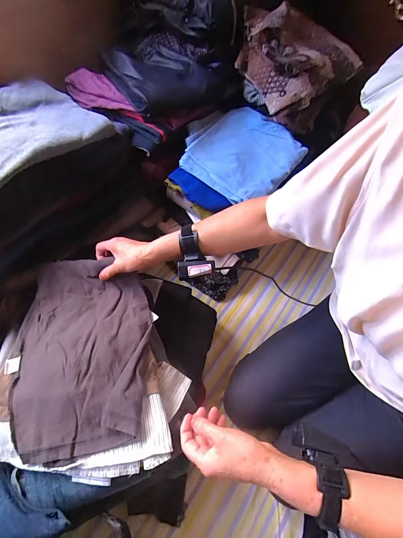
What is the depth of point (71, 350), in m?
0.461
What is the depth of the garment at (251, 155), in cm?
69.3
